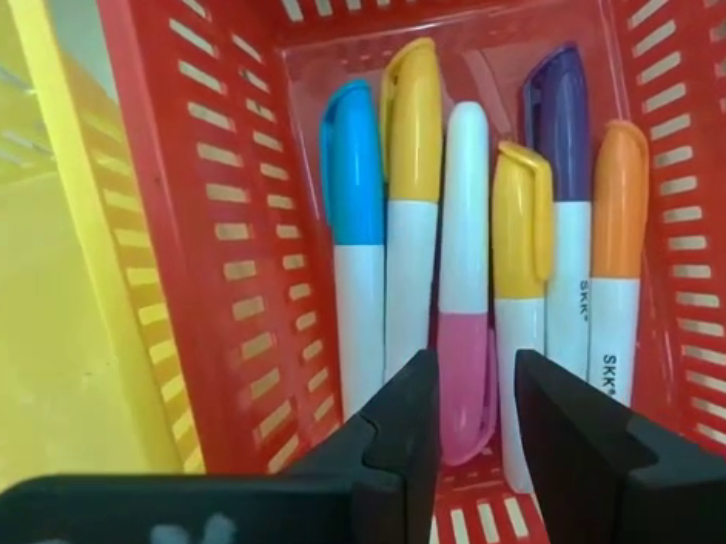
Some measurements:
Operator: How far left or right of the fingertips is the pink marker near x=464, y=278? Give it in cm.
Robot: 0.2 centimeters to the left
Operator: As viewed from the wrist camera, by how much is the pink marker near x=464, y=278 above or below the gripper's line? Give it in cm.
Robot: 1.4 centimeters up
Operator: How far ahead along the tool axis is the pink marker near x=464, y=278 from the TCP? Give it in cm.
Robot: 1.5 centimeters
